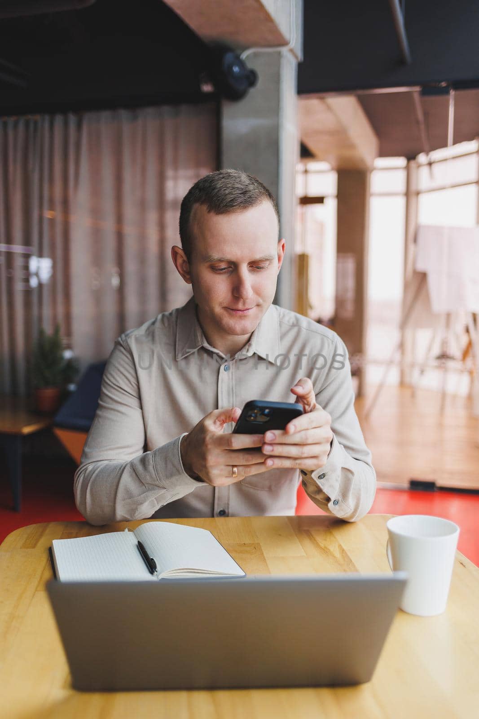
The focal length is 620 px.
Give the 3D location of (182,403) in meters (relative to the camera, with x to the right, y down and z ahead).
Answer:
(-0.16, 0.12, 1.72)

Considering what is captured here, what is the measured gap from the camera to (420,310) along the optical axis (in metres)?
4.61

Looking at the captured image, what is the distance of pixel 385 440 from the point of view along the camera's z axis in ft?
16.0

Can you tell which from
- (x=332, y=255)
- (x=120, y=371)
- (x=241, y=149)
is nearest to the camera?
(x=120, y=371)

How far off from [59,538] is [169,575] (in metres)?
0.40

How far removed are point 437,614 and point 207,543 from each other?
0.43m

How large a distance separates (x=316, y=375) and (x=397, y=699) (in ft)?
3.21

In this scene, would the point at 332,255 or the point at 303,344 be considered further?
the point at 332,255

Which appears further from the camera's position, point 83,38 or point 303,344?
point 83,38

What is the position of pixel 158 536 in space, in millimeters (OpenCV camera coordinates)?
(-157, 342, 1196)

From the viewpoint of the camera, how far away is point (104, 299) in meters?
4.80

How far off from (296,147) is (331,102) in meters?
0.46

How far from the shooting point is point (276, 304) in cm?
430

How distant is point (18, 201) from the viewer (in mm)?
4914

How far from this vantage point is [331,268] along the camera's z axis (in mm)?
4977

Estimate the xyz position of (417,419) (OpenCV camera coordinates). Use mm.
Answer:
(1339, 450, 4652)

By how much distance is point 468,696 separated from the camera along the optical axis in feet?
2.69

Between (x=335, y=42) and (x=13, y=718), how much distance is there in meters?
4.37

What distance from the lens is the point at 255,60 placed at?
4.07 m

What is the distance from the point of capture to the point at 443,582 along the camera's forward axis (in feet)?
3.32

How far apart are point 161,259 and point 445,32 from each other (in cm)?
242

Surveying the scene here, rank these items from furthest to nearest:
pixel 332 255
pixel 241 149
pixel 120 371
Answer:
pixel 332 255, pixel 241 149, pixel 120 371

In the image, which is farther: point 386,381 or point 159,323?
point 386,381
